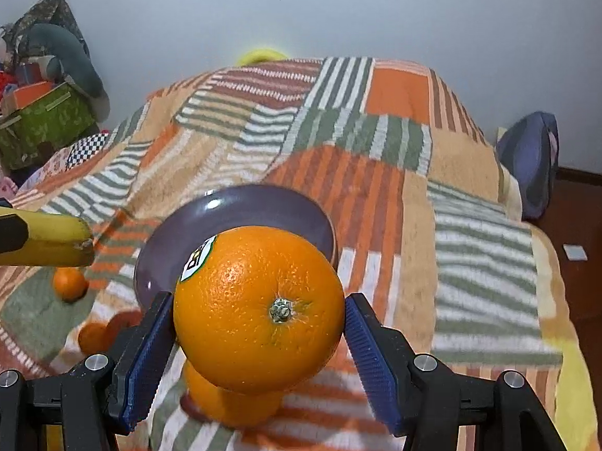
With the camera turning leftward, would whatever is at the centre of the current view leave the shot earlier or later than the bag at <529, 147>?

later

Laying a cloth over one half of the frame, left or right, which half leaves the part of the bag at <529, 147> covered?

right

